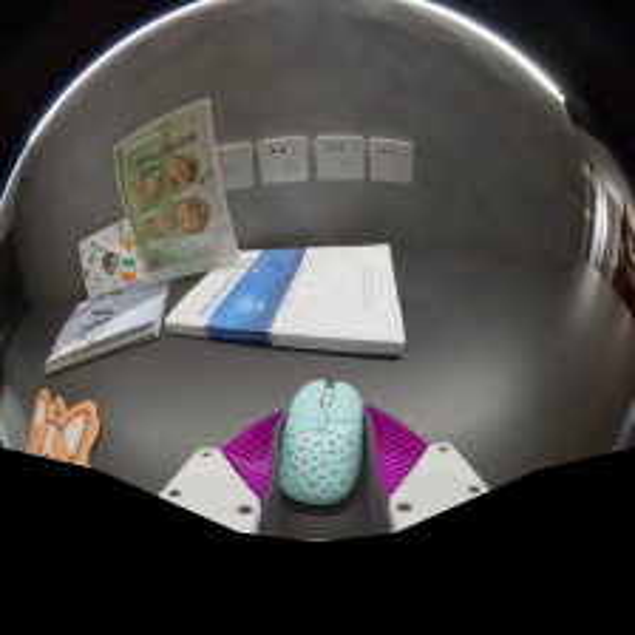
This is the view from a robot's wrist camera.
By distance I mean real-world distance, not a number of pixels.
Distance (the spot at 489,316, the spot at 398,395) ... 0.213 metres
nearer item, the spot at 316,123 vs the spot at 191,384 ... the spot at 191,384
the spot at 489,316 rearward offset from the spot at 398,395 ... 0.088 metres
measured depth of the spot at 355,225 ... 0.469 metres
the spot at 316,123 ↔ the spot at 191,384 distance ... 0.452 metres
